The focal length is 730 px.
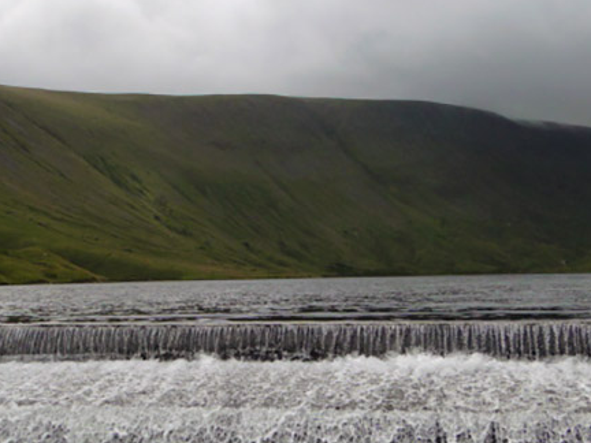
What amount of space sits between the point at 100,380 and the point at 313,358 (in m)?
7.75

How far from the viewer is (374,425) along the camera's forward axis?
1999 cm

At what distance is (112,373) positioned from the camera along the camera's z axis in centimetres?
2624

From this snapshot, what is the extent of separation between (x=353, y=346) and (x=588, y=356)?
832 cm

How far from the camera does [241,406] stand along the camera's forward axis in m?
21.8

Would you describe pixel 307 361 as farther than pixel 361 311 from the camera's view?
No

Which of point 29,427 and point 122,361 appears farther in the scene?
point 122,361

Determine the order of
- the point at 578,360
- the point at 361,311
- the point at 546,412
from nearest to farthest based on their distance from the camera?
1. the point at 546,412
2. the point at 578,360
3. the point at 361,311

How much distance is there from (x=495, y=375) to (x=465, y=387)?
65.4 inches

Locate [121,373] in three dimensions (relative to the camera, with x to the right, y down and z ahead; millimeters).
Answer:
(-6287, 5508, 26196)

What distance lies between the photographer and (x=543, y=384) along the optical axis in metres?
23.3

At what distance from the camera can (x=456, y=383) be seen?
77.5ft

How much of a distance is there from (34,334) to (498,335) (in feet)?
60.9

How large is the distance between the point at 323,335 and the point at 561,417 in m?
9.92

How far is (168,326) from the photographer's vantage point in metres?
29.6

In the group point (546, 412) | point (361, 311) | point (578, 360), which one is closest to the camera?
point (546, 412)

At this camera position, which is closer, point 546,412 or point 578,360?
point 546,412

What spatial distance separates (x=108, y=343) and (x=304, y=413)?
11.6m

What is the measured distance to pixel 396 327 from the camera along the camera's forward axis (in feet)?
91.2

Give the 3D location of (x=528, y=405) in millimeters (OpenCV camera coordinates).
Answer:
(6785, 5372, 21446)

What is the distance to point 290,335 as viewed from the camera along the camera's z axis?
92.3 ft

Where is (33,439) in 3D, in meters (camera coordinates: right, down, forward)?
(-7.48, 6.24, 20.69)

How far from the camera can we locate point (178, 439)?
20.0 m
